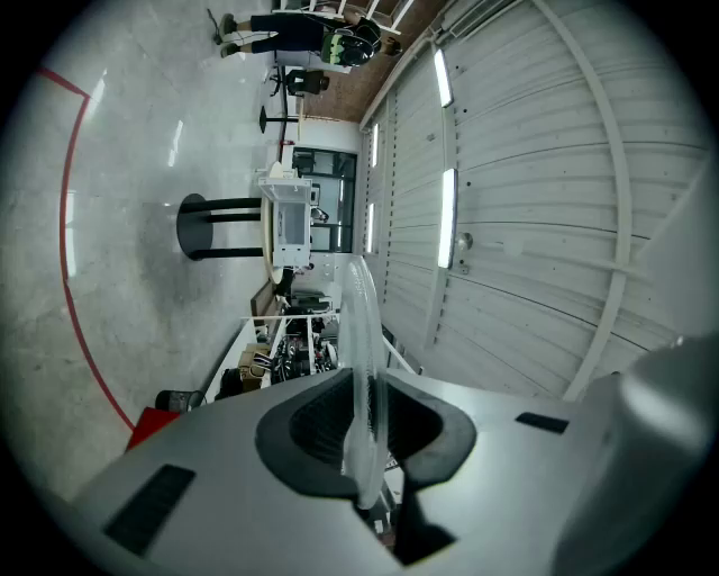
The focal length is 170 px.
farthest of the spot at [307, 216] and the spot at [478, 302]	The spot at [478, 302].
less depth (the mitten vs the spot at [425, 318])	No mitten in view.
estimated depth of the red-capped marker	Can't see any red-capped marker.
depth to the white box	1.08m.
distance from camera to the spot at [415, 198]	2.98m.
